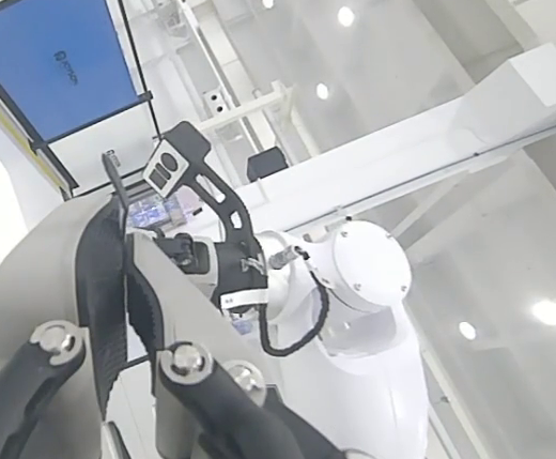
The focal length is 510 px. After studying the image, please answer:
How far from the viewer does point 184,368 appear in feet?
0.280

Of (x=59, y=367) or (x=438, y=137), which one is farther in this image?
(x=438, y=137)

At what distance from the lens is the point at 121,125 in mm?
3976

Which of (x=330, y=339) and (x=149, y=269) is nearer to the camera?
(x=149, y=269)

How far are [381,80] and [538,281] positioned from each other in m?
1.847

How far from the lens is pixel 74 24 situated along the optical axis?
107.57 inches

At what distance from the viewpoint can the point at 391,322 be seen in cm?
44.2

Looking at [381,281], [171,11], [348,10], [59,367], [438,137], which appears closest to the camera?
[59,367]

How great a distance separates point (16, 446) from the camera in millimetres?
68

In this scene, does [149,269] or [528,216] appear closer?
[149,269]

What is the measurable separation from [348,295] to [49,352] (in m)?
0.335

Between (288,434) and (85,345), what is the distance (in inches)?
1.47

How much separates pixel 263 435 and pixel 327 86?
513.3 cm

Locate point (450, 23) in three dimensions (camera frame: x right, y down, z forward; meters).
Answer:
(1.106, -1.403, 3.813)

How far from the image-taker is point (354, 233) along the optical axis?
1.385 feet

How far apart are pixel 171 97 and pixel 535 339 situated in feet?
12.028

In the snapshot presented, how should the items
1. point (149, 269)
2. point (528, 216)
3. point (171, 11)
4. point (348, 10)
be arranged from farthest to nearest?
1. point (171, 11)
2. point (348, 10)
3. point (528, 216)
4. point (149, 269)

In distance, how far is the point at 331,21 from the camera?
15.092ft

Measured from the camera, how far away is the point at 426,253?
493.1 centimetres

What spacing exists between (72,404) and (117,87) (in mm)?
3700

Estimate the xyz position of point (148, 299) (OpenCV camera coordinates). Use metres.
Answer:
(-0.028, 0.016, 0.106)

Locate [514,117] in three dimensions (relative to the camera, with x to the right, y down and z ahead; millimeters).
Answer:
(1217, -612, 3153)

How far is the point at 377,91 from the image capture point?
448.8 centimetres
